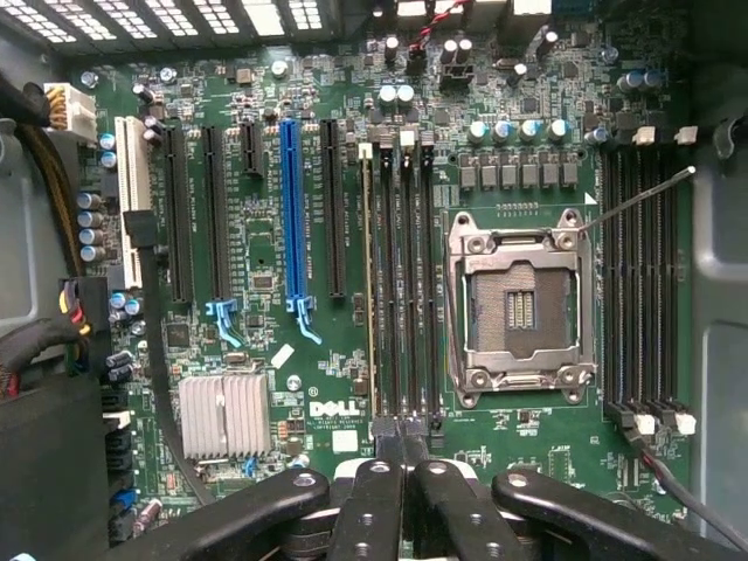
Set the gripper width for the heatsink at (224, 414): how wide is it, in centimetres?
4.5 centimetres
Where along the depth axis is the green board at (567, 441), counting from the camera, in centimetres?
24.5 centimetres
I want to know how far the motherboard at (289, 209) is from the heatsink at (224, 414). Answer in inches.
4.4 inches
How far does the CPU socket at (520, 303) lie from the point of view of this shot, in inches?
9.4 inches
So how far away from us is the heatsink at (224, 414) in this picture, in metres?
0.240 metres
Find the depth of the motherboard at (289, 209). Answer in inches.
9.1 inches
